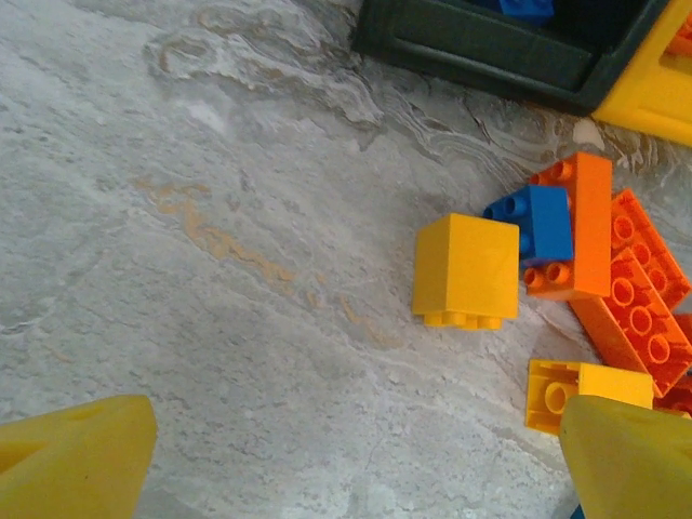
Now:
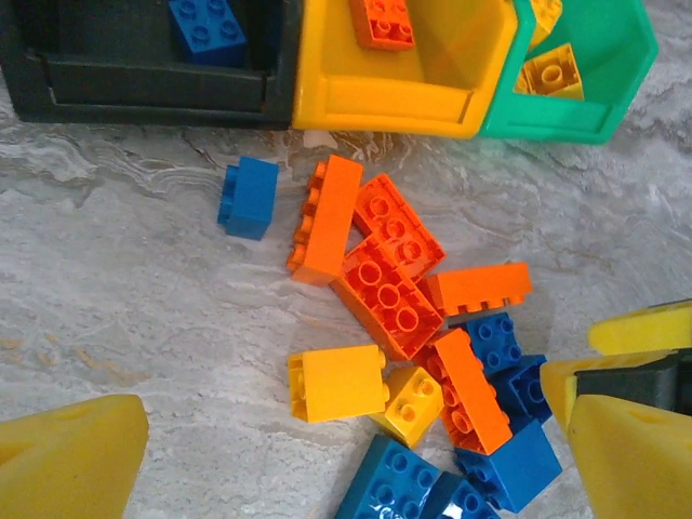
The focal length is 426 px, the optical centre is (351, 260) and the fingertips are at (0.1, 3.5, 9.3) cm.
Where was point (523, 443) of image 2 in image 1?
out of view
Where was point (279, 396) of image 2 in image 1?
[515, 401]
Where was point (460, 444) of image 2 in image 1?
out of view
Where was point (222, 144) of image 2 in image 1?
[498, 118]
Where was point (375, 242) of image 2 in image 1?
[628, 258]
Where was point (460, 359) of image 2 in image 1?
out of view
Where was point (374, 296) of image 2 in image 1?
[626, 318]
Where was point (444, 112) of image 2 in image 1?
out of view
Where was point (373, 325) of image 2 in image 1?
[620, 349]
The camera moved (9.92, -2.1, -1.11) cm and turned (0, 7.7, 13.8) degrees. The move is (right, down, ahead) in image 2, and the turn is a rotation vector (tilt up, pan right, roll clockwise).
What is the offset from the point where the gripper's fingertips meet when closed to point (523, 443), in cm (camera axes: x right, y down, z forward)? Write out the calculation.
Match in image 1: out of view, so can't triangulate
Depth ≈ 22.4 cm
Right of the camera ≈ 9.2 cm
Down from the camera ≈ 9.8 cm
From the fingertips = (right, down, depth) - fingertips = (9.2, 9.8, 22.4) - (0.1, 3.5, 9.3) = (9.1, 6.3, 13.1) cm
Between the fingers? no
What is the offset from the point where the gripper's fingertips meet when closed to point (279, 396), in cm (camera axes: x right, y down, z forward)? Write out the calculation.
Match in image 1: (515, 401)
Lens distortion: small
Without the rotation = (515, 401) rotated by (0, -7.7, -13.8) degrees = (480, 360)
Shift in x = 480 - 279 = 201 px
Pixels from centre = 480 - 351 = 129 px
Depth = (focal length · move right - pixels from centre · move ahead) / shift = (426 · 9.92 - 129 · (-1.11)) / 201 = (4225.92 - (-143.19)) / 201 = 4369.11 / 201 = 21.7 cm
Right of the camera = (x - centre x) · depth / focal length = (279 - 351) · 21.7 / 426 = -3.7 cm
Down from the camera = (y - centre y) · depth / focal length = (396 - 260) · 21.7 / 426 = 6.9 cm
From the fingertips = (right, down, depth) - fingertips = (-3.7, 6.9, 21.7) - (0.1, 3.5, 9.3) = (-3.8, 3.4, 12.4) cm
Between the fingers? no
